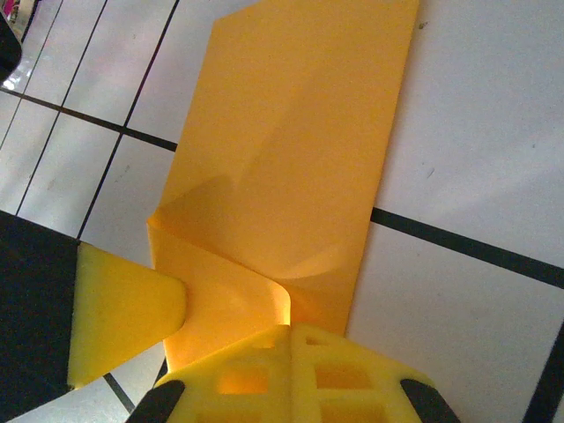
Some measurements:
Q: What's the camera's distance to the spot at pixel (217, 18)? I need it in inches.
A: 6.4 in
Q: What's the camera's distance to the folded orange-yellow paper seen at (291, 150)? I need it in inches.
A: 4.6 in
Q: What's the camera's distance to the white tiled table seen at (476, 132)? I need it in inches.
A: 3.4 in
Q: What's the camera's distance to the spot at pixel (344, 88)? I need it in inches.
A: 4.4 in
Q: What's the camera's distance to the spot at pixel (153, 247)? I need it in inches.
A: 5.8 in
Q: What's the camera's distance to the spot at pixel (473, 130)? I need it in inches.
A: 3.4 in
